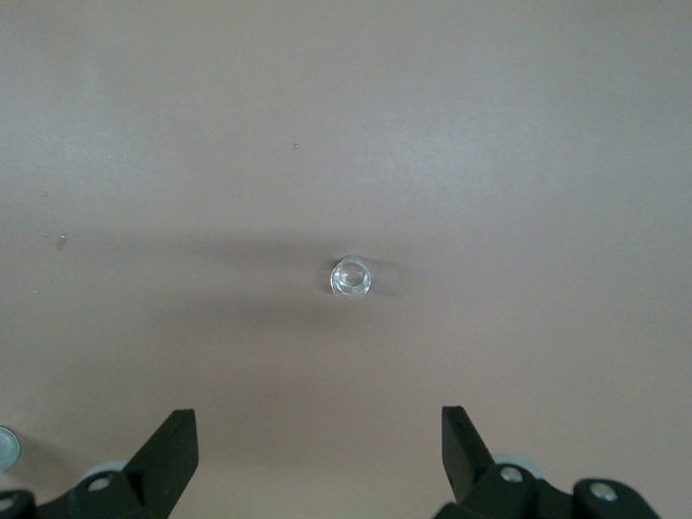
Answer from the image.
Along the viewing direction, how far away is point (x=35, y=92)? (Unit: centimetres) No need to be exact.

Roughly 57 centimetres from the viewpoint.

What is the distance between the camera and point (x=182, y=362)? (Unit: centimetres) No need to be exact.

It's 63 centimetres away.

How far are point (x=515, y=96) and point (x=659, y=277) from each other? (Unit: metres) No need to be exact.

Just about 0.32 metres.

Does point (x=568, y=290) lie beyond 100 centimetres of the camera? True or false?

false

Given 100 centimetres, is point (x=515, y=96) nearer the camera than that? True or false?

true

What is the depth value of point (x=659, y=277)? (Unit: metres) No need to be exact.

The camera is 0.57 metres from point (x=659, y=277).

